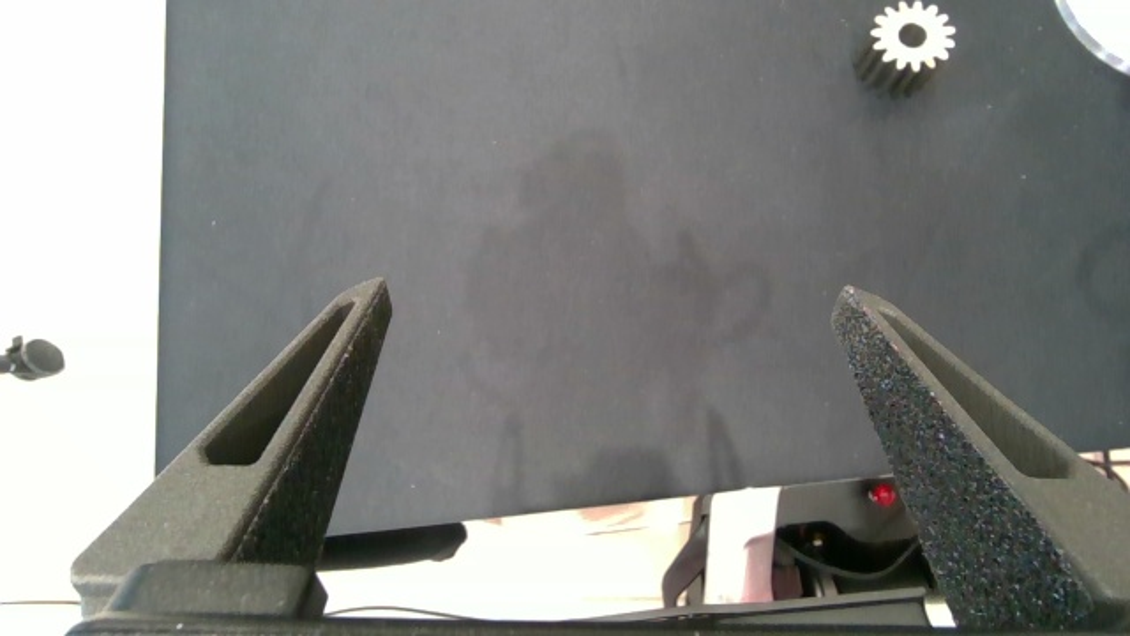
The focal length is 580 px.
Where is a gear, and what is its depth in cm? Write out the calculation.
Location: (901, 59)
Edge pixels: (871, 31), (938, 63)
Size in pixels = √((938 - 871)² + (63 - 31)²) = 74 px
Real size ≈ 3.9 cm
Depth = focal length × real size / size in pixels = 580 × 3.9 / 74 = 30.6 cm
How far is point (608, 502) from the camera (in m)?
0.301
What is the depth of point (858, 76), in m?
0.330
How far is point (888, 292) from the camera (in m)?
0.309
